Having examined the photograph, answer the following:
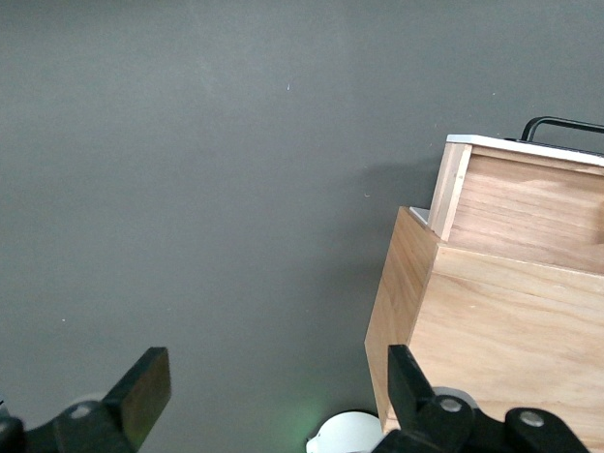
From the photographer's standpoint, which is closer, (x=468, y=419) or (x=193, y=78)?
(x=468, y=419)

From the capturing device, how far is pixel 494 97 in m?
0.552

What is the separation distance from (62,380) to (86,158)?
0.439m

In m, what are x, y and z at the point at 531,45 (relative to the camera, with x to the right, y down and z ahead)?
(0.329, -0.260, 0.532)

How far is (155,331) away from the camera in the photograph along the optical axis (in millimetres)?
680

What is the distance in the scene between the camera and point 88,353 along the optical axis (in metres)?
0.700

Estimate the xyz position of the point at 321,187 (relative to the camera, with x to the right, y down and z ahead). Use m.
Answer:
(0.031, -0.062, 0.598)

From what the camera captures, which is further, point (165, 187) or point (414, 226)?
point (165, 187)

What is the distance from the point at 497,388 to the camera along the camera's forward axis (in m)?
0.437

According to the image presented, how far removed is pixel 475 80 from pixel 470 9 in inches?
3.80

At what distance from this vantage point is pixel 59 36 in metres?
0.559

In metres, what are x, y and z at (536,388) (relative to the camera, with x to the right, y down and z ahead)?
(0.277, 0.191, 0.435)

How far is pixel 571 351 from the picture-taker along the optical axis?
0.421m

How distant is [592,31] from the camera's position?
52.4cm

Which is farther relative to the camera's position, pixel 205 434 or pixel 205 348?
pixel 205 434

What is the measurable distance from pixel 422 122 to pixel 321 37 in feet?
0.638

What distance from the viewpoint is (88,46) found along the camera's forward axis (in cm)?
56.0

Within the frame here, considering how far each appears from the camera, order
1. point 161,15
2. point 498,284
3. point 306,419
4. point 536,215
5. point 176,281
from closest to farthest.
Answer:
point 498,284 < point 536,215 < point 161,15 < point 176,281 < point 306,419

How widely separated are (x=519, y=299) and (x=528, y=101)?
1.043ft

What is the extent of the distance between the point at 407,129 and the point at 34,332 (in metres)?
0.753

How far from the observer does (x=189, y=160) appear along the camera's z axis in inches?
23.51

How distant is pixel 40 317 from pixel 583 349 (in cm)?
84.4

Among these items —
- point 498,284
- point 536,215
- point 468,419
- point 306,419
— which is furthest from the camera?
point 306,419
